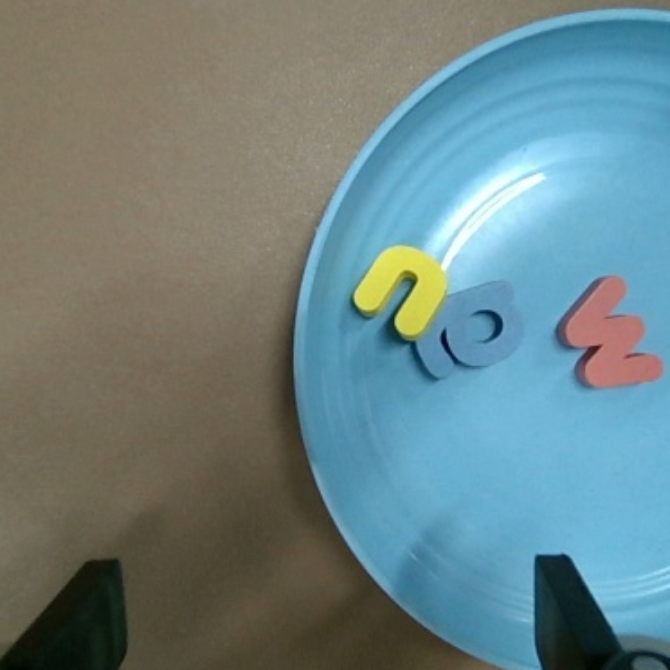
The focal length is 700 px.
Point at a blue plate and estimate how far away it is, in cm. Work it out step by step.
Location: (643, 146)
Edge pixels: (604, 10), (629, 635)
Span in pixels = √((629 − 604)² + (635 − 10)²) = 625 px
Real span ≈ 18.8 cm
Distance = focal length × real span / span in pixels = 700 × 18.8 / 625 = 21.1 cm
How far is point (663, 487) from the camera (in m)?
0.224
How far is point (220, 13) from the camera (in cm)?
20.7
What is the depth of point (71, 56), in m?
0.202
